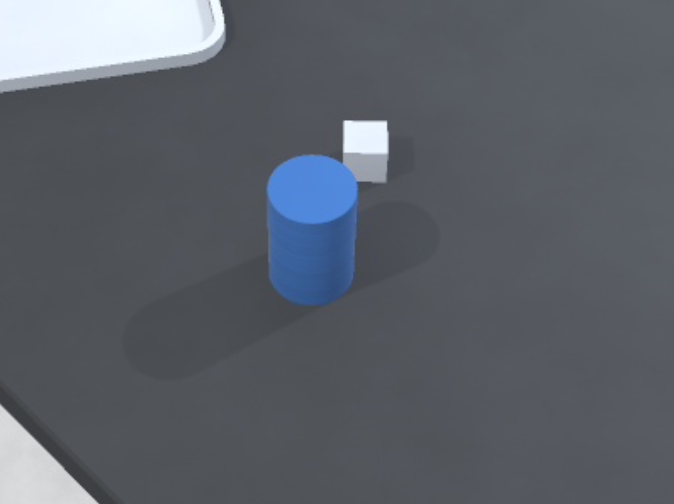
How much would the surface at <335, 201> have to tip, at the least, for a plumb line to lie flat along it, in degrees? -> 90 deg
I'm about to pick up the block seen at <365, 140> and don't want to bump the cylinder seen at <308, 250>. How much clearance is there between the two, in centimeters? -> 4.6 cm
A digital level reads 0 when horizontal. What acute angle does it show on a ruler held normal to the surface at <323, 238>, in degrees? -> 0 deg
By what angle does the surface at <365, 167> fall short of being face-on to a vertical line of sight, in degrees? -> 90 deg
